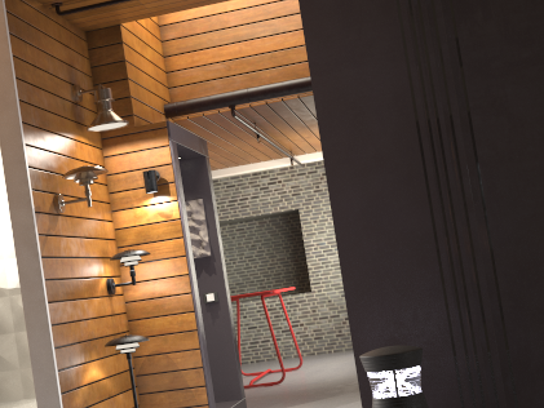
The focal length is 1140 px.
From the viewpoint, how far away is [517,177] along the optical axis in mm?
6325

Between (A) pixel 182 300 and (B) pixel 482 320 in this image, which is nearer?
(B) pixel 482 320

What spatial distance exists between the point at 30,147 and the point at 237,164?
7143 millimetres

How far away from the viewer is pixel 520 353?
6.28m

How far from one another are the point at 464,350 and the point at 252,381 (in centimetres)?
711

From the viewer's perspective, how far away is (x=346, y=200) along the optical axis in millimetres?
6440

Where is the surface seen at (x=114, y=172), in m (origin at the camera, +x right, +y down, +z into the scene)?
(-1.14, -0.23, 8.26)

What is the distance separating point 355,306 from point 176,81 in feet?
12.6

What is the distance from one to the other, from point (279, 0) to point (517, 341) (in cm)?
428

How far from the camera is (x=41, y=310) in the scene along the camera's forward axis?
650 cm

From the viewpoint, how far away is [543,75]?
249 inches

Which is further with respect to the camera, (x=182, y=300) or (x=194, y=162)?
(x=194, y=162)

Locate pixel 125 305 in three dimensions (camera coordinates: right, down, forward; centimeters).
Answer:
(-105, 73, 821)

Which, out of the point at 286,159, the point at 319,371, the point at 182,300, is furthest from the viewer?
the point at 286,159

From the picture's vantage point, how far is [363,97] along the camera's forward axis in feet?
21.2

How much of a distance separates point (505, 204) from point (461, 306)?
59cm

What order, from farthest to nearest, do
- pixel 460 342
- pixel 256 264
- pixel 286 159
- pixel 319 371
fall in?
1. pixel 256 264
2. pixel 286 159
3. pixel 319 371
4. pixel 460 342

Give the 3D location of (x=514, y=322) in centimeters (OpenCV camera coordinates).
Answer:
(128, 63, 629)

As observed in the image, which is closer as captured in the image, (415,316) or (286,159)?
(415,316)

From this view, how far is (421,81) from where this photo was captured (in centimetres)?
524

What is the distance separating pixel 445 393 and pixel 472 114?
4.96 feet

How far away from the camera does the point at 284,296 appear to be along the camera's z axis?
15.9m

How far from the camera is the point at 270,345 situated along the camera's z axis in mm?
15927
